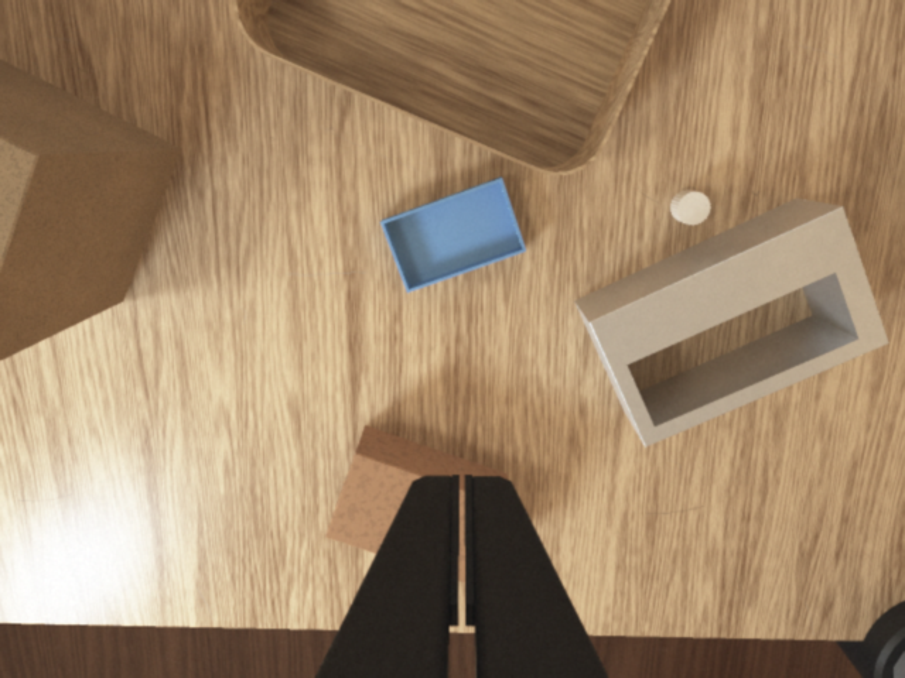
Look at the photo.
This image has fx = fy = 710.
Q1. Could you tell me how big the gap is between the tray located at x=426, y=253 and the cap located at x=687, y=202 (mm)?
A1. 82 millimetres

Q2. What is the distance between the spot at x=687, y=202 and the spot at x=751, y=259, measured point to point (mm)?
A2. 49 millimetres

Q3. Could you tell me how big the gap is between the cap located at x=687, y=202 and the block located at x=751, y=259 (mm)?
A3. 13 millimetres

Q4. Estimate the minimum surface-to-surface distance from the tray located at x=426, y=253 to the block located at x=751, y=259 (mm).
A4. 42 millimetres

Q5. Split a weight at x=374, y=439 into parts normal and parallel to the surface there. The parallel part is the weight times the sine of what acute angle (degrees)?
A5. 90 deg

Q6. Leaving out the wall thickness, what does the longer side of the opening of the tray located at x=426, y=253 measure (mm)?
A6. 66 millimetres

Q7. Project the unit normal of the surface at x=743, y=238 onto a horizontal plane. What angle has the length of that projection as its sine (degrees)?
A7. 90 deg

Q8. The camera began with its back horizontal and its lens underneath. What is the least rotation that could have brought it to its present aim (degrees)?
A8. 16 deg

